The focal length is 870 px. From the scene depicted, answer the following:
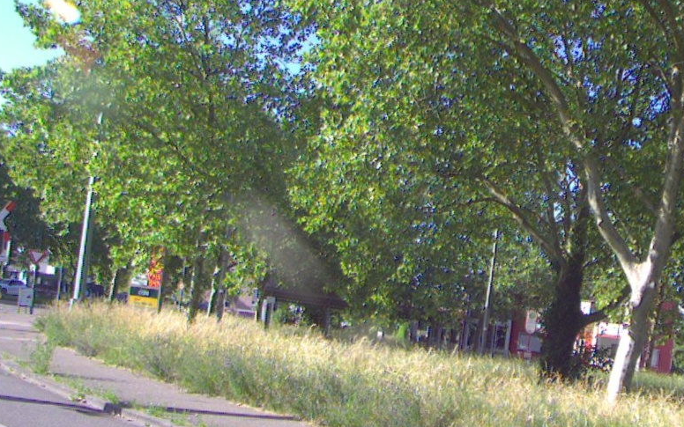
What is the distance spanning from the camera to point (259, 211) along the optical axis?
26381 millimetres

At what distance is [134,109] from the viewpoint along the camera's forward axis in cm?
2769

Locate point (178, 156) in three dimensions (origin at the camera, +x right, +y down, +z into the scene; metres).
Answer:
(-4.70, -1.51, 27.12)

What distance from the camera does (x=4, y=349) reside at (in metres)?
21.5

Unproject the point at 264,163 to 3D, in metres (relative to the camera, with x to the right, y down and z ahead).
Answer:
(-2.14, -1.32, 26.38)

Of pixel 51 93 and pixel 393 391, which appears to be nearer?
pixel 393 391

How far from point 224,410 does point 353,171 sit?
5.72 meters

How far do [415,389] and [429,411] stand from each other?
479 mm

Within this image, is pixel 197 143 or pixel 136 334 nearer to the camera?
pixel 136 334

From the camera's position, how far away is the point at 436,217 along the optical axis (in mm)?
30335

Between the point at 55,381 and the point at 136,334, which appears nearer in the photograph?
the point at 55,381

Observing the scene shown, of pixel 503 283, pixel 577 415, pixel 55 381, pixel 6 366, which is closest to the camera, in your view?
pixel 577 415

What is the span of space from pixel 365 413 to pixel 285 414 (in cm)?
206

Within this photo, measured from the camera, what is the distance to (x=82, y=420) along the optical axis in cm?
1207

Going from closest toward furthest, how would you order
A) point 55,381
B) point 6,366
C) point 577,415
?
point 577,415 < point 55,381 < point 6,366

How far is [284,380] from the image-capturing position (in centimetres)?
1411

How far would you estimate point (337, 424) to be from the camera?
1239cm

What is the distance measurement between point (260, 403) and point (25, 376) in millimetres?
5240

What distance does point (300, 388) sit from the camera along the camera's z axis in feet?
45.5

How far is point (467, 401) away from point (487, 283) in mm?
45872

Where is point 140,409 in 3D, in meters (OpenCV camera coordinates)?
(-2.90, 2.76, 12.93)

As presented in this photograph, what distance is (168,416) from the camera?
481 inches

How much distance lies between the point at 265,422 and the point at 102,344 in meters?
9.62
